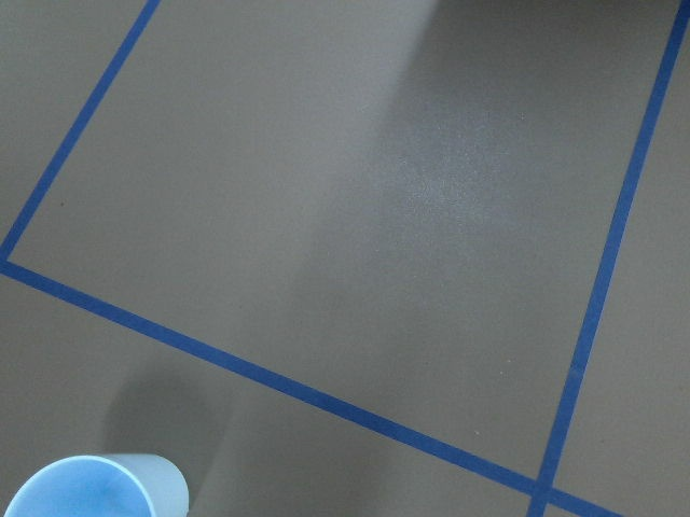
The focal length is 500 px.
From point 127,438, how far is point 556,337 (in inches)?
11.50

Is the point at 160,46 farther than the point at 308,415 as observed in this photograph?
Yes

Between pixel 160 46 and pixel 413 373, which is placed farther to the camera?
pixel 160 46

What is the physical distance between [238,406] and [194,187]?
0.519ft

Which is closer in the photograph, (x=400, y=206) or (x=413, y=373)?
(x=413, y=373)

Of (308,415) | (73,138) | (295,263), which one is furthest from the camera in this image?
(73,138)

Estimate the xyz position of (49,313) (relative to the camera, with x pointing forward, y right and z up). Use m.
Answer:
(0.342, -0.204, -0.040)

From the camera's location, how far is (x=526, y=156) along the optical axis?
1.203 feet

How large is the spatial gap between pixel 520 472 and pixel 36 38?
1.576 feet

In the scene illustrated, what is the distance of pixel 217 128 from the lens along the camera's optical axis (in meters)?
0.374

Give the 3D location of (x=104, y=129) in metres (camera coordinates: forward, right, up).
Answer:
(0.374, -0.182, 0.096)

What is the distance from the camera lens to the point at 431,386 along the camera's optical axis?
0.330m

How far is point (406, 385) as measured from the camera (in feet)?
1.083

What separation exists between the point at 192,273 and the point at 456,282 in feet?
0.605

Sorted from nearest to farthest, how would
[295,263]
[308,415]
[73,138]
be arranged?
[308,415] → [295,263] → [73,138]

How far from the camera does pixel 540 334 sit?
0.337m

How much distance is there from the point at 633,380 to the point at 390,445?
0.167 m

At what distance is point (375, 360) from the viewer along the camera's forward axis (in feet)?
1.096

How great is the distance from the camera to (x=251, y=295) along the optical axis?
1.130 ft

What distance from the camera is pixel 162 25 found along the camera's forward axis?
1.296ft

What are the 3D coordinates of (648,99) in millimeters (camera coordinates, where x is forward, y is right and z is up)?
(376, 230, 119)

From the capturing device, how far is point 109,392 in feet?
1.081

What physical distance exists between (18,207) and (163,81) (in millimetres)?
141
